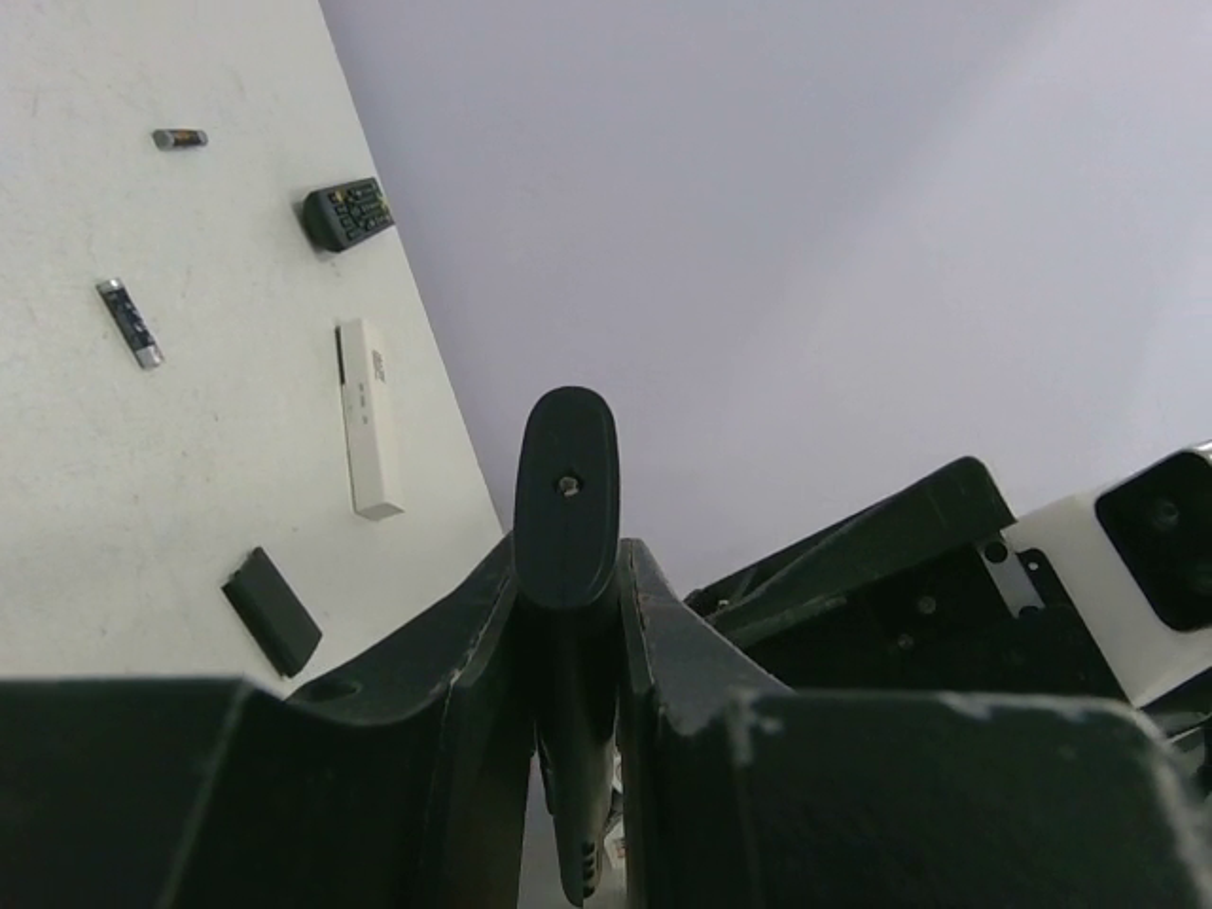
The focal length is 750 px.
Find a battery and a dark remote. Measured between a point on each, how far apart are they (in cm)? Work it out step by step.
Battery: pixel (133, 326), depth: about 34.6 cm
Dark remote: pixel (347, 213), depth: about 59.1 cm
Offset across the image: about 13.6 cm
Depth offset = 59.1 - 34.6 = 24.5 cm
Straight-line distance = sqrt(offset across the image^2 + depth offset^2) = sqrt(13.6^2 + 24.5^2) = 28.0 cm
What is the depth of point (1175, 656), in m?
0.20
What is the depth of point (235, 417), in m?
0.41
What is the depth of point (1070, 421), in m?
0.79
